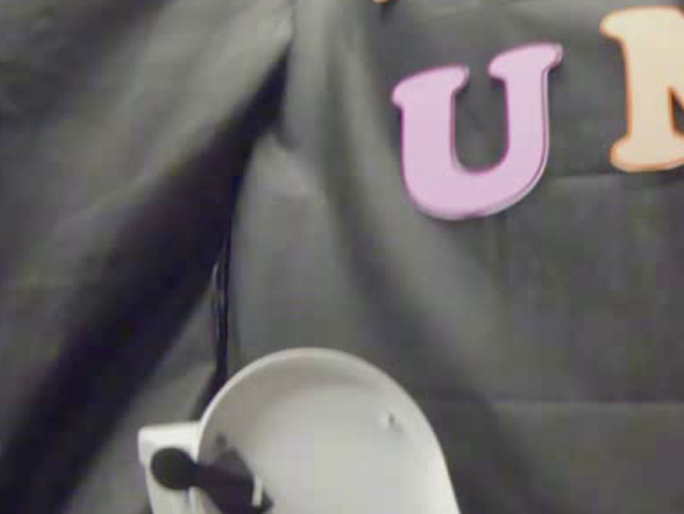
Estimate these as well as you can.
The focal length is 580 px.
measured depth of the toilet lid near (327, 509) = 59.9 centimetres.
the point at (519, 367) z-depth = 78.2 centimetres.
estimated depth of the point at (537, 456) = 74.4 centimetres.
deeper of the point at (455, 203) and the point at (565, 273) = The point at (455, 203).
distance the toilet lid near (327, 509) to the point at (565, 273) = 47.5 centimetres.
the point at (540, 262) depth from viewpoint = 78.4 centimetres.
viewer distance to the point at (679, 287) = 66.0 centimetres.
